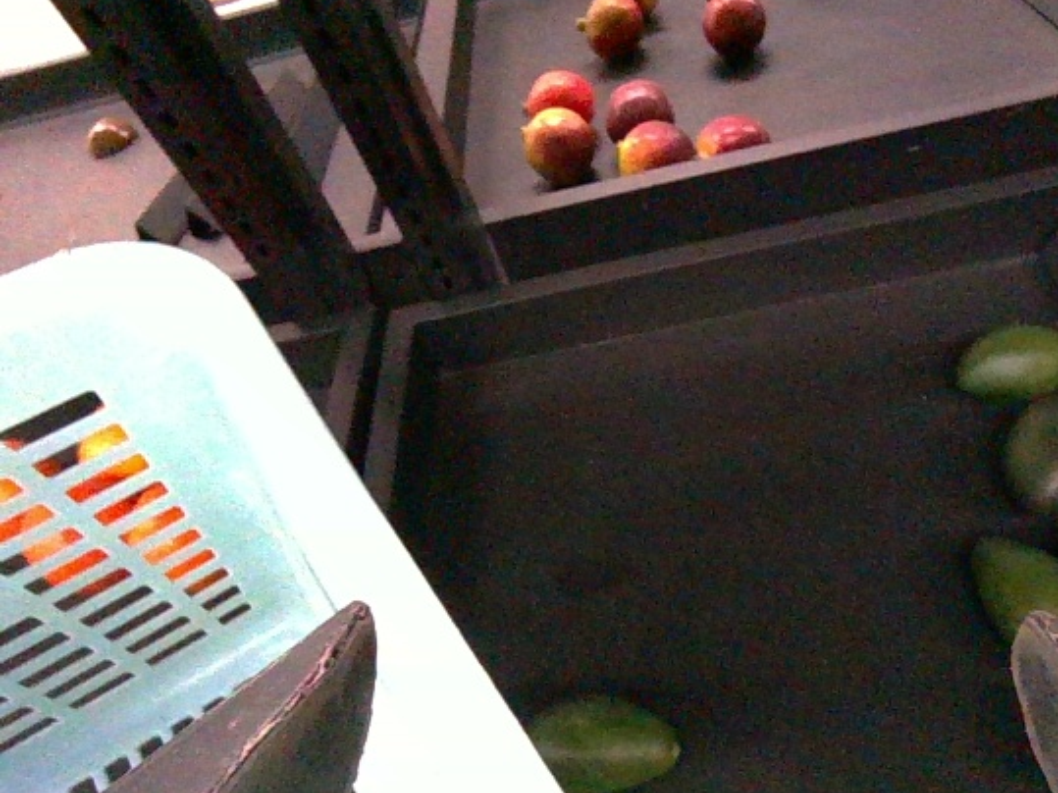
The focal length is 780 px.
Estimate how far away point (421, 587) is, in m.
0.169
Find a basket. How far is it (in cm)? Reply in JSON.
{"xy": [189, 521], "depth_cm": 27.0}
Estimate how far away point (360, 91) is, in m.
0.587
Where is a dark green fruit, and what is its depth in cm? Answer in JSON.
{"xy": [599, 744], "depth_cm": 46.6}
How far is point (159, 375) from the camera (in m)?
0.223
